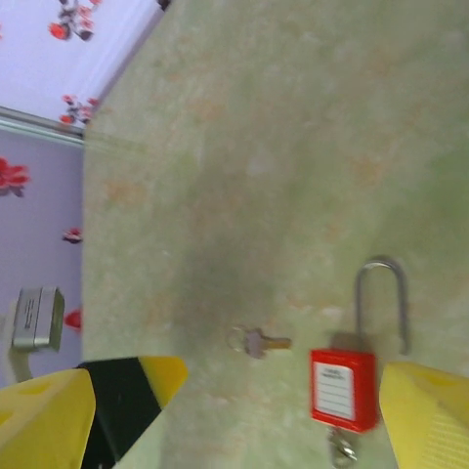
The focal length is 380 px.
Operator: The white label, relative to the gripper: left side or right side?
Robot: right
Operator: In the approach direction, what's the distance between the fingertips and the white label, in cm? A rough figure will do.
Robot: 11 cm
